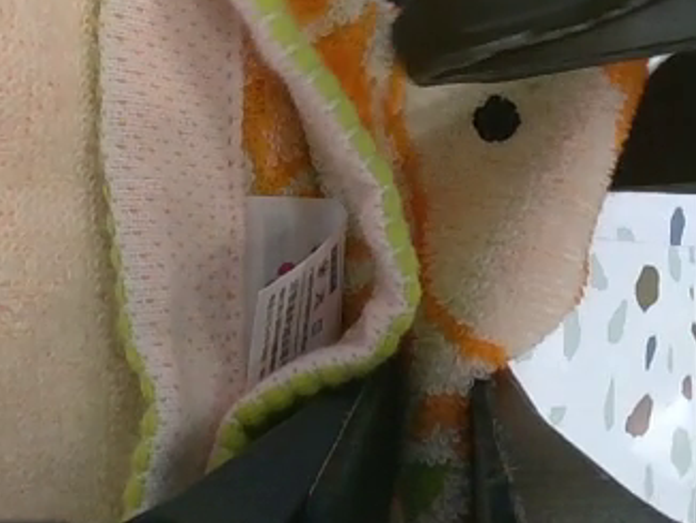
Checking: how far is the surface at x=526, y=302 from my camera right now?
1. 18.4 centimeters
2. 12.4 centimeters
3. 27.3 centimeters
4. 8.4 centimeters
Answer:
2
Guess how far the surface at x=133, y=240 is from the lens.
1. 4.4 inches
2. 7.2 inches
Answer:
1
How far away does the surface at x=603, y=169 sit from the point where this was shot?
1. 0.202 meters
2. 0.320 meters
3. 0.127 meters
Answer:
3
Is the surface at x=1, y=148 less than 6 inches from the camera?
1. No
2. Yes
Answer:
2
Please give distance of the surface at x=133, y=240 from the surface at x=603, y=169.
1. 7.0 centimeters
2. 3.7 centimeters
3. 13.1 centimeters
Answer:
1
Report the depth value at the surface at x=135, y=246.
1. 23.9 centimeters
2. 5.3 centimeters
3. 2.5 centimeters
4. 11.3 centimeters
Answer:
4
